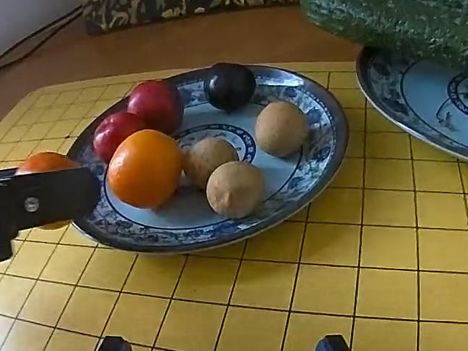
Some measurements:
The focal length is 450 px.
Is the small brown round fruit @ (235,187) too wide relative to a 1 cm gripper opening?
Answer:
yes
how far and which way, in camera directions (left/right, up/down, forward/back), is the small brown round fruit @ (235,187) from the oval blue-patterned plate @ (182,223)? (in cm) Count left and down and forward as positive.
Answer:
(-2.3, -1.4, -1.9)
